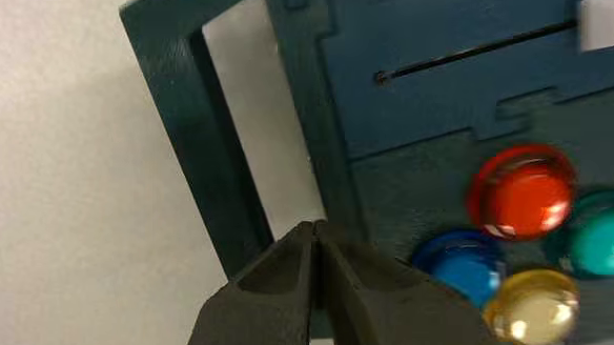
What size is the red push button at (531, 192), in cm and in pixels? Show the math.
Actual size ≈ 2.8 cm
Opposite edges: (474, 184), (572, 199)
Size in pixels = √((572 - 474)² + (199 - 184)²) = 99 px
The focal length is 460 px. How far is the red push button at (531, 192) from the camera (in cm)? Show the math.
Distance from the camera = focal length × actual size / size in pixels = 460 × 2.8 / 99 = 13.0 cm
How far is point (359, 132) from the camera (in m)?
0.131
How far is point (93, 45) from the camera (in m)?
0.197
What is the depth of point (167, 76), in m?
0.124
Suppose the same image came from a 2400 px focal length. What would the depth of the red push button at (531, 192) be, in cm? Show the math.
Distance from the camera = focal length × actual size / size in pixels = 2400 × 2.8 / 99 = 67.9 cm
